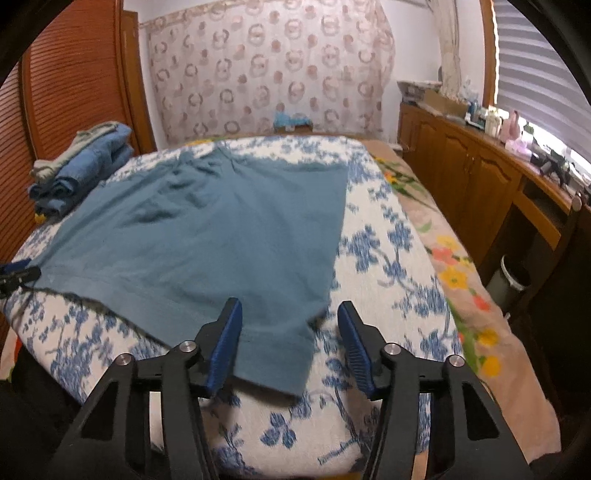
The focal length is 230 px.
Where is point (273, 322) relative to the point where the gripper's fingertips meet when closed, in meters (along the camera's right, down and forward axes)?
(-0.011, 0.012, 0.008)

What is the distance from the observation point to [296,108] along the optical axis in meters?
1.811

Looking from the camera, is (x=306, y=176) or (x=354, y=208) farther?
(x=306, y=176)

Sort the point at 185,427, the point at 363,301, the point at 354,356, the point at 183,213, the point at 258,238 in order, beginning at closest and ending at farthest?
the point at 185,427, the point at 354,356, the point at 363,301, the point at 258,238, the point at 183,213

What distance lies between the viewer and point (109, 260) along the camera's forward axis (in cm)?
18.1

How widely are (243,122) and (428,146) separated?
1.628 metres

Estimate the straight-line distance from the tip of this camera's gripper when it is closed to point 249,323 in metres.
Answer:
0.030

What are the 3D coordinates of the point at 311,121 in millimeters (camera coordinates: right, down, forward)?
(209, -1136, 1884)

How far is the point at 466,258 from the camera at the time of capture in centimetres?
52.2

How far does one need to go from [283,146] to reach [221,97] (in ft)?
6.146

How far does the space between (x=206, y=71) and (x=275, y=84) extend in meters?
0.673

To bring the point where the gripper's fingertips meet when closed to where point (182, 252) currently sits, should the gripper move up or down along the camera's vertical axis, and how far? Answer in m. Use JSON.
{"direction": "up", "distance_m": 0.029}

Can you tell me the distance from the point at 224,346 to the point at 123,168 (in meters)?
0.537

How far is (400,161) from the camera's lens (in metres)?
1.059

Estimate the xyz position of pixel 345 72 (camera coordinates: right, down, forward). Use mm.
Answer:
(492, -1506, 1532)

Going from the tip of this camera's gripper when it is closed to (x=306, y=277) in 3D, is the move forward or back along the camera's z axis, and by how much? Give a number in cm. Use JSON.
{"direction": "forward", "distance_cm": 3.8}

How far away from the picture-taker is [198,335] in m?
0.085

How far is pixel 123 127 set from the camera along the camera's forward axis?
38.4cm

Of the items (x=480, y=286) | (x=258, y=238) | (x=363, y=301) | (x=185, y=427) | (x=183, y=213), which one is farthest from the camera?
(x=480, y=286)

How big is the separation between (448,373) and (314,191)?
0.778 ft

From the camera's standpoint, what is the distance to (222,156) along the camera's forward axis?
14.16 inches

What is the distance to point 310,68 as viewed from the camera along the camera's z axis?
1.550 m

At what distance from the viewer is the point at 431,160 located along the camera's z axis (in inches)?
53.43

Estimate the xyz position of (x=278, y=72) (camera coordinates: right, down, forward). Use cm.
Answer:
(-9.4, -151.6, 158.8)

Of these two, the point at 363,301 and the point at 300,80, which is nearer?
the point at 363,301

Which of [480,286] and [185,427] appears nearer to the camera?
[185,427]

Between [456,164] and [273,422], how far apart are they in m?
1.534
